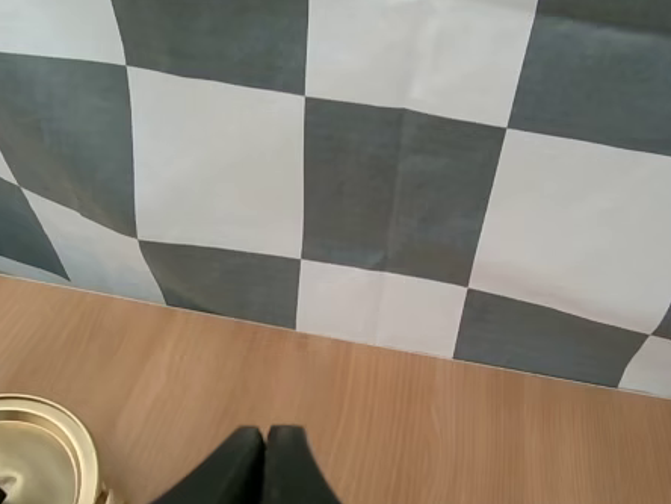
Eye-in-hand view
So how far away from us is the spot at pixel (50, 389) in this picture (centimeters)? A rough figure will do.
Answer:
About 52 cm.
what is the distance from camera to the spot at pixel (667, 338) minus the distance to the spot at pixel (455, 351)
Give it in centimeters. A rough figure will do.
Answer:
About -8 cm.
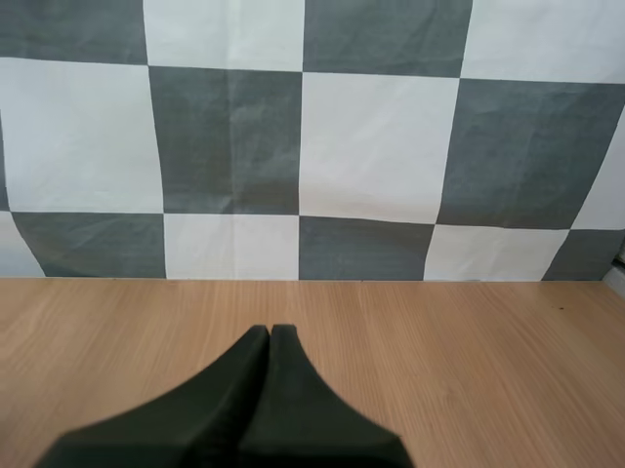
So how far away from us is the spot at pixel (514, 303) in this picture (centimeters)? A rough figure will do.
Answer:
About 44 cm.
